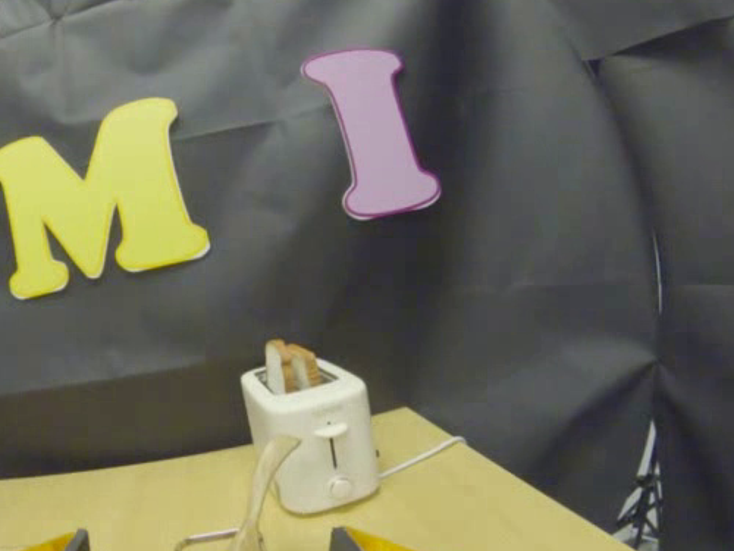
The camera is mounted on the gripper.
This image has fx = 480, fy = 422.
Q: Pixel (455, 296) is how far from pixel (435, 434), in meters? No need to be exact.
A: Measured in 3D, the distance from pixel (435, 434) to pixel (455, 296) is 0.24 m.
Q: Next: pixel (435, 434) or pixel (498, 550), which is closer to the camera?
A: Weighing pixel (435, 434) against pixel (498, 550) for camera distance, the nearer is pixel (498, 550).
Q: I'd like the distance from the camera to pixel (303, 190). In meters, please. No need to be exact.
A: Pixel (303, 190) is at a depth of 0.72 m.
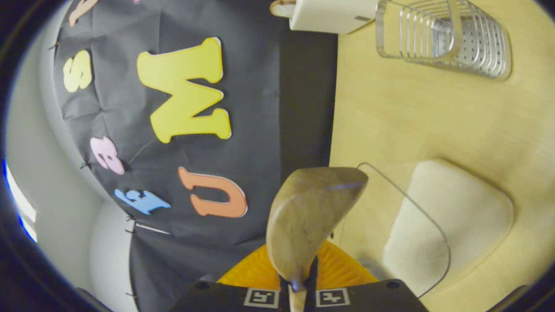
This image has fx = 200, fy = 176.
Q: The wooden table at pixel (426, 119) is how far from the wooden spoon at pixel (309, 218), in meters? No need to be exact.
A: Measured in 3D, the distance from the wooden spoon at pixel (309, 218) to the wooden table at pixel (426, 119) is 0.27 m.
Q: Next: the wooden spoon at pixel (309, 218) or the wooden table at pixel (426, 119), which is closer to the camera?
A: Weighing the wooden spoon at pixel (309, 218) against the wooden table at pixel (426, 119) for camera distance, the nearer is the wooden spoon.
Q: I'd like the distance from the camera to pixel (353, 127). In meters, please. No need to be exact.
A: Pixel (353, 127) is at a depth of 0.51 m.
